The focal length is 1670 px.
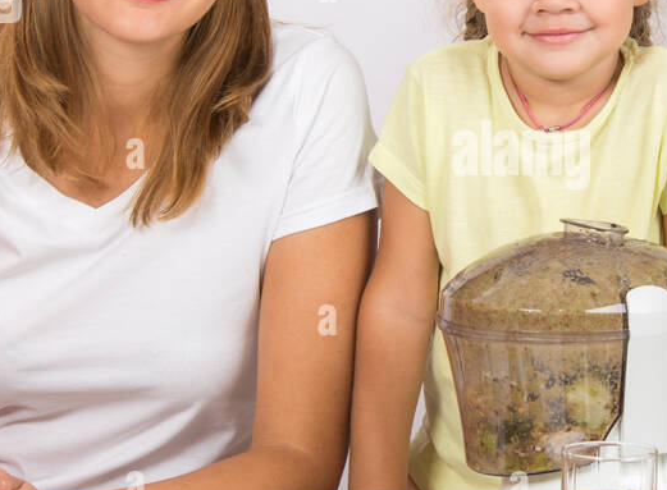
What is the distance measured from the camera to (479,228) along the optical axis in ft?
7.08

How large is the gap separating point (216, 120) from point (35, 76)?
231 millimetres

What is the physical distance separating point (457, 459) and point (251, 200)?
0.46 meters

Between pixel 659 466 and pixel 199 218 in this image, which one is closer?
pixel 659 466

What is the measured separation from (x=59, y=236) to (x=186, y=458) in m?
0.34

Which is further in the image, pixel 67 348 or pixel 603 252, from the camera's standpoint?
pixel 67 348

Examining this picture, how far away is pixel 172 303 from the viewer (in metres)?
2.13

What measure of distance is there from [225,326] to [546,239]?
0.62 metres

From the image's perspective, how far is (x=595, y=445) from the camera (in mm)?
1426

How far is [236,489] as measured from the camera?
1.87 m

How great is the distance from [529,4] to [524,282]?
1.84ft

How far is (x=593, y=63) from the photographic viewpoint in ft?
6.86

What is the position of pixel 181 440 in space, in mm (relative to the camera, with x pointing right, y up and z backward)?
(-195, -254, -2201)

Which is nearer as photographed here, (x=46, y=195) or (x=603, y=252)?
(x=603, y=252)

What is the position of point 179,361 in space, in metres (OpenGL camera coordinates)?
(-0.19, -0.15, -2.14)

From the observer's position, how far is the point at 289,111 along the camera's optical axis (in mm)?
2150

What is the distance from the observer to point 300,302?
208 cm

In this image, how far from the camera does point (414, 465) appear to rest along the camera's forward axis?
232cm

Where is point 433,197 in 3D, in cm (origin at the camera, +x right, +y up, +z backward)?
(13, 6, -215)

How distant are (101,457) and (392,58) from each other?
143 centimetres

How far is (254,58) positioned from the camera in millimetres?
2181
